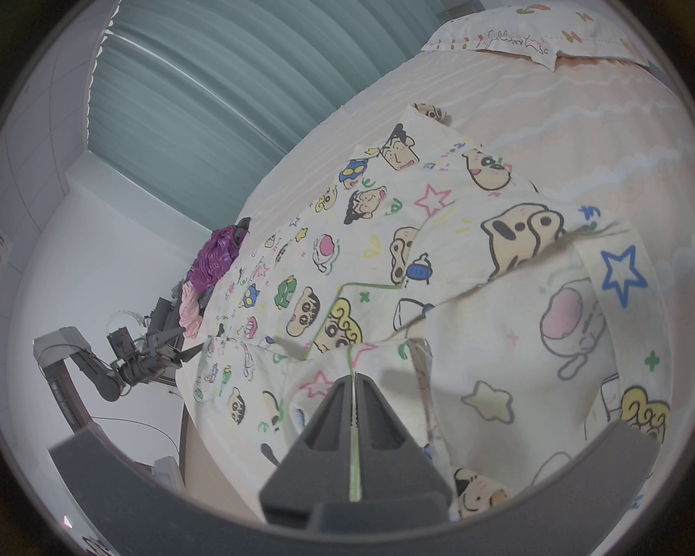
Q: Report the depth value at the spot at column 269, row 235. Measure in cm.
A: 40.8 centimeters
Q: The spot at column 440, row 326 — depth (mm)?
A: 93 millimeters
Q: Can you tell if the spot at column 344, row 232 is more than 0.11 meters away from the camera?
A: yes
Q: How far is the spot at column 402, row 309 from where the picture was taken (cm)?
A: 11.3 centimeters
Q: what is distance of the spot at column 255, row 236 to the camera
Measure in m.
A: 0.513 meters
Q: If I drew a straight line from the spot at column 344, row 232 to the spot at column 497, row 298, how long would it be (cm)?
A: 15.4 centimeters
